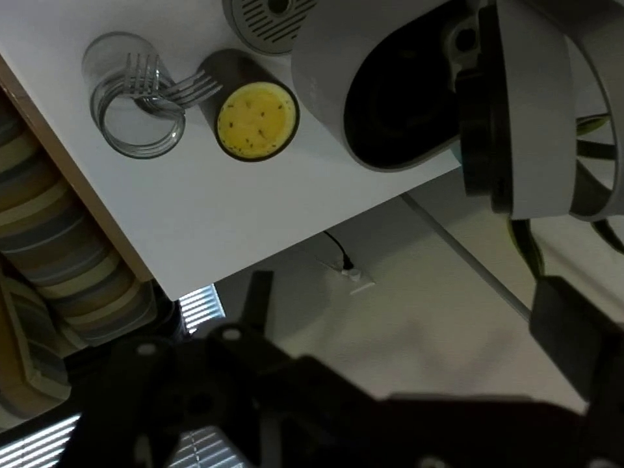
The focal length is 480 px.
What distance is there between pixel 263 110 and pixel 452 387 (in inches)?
29.68

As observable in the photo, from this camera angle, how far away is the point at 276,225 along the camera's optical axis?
0.722m

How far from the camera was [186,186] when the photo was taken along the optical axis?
61.5 centimetres

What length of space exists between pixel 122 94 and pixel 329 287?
2.898ft

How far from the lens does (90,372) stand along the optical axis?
1.000 meters

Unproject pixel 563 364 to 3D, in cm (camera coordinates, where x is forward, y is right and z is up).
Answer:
(13.9, 7.4, -3.8)

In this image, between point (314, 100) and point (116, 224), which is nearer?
point (314, 100)

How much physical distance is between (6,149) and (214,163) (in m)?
0.231

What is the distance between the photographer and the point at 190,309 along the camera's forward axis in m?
1.296

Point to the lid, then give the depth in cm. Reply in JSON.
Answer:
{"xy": [543, 123], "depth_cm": 21.8}

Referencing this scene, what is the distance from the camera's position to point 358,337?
3.665 feet

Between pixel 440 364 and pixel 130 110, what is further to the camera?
pixel 440 364

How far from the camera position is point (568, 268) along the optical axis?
107.1cm

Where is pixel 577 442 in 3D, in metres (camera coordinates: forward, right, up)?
(0.074, 0.041, -0.033)

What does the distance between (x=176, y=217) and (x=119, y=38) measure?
243 millimetres

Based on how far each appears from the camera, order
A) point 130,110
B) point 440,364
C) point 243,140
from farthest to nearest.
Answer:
point 440,364, point 243,140, point 130,110

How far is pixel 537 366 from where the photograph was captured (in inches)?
38.02

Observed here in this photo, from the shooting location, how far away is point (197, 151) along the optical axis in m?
0.591
